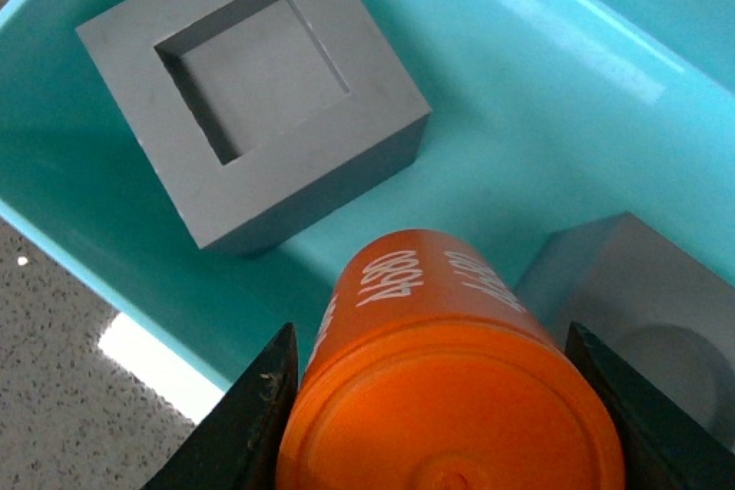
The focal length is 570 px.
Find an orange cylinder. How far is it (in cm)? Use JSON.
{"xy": [444, 429], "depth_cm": 7.1}
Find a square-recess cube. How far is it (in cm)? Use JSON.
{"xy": [270, 102], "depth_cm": 20.6}
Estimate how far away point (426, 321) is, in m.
0.07
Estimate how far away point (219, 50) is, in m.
0.21
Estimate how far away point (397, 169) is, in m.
0.26
